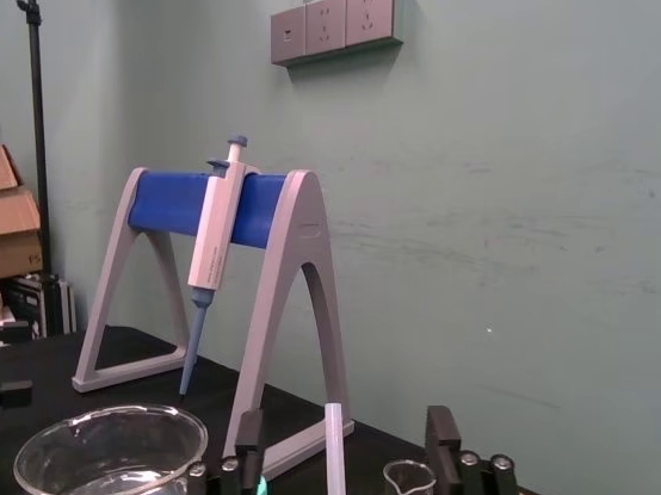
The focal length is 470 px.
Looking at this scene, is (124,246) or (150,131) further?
(150,131)

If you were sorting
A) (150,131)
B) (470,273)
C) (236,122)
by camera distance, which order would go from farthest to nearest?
1. (150,131)
2. (236,122)
3. (470,273)

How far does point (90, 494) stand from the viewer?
24.4cm

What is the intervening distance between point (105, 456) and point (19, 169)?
6.724ft

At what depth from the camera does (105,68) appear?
4.389 feet

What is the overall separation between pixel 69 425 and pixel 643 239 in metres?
0.616

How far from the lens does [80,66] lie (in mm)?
1434

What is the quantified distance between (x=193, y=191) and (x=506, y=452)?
0.576m

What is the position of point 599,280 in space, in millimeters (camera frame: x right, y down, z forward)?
(339, 42, 598)

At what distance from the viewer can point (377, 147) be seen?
2.585ft

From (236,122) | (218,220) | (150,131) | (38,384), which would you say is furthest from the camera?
(150,131)

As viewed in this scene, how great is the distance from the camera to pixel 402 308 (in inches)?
30.74

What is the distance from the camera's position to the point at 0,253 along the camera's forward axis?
159.5cm

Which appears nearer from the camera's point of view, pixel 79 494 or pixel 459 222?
pixel 79 494

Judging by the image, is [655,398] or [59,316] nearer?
[655,398]

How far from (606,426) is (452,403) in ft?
0.695

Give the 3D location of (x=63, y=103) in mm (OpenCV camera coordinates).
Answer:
(-882, -478, 1533)

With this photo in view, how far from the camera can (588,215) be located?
0.601m

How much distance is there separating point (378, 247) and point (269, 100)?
37.9cm

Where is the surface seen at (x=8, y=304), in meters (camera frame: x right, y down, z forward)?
(-1.174, 0.209, 1.662)

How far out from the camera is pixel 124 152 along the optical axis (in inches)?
51.75

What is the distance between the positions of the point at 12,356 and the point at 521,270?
73.2 centimetres

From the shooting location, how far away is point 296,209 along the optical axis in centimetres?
39.7
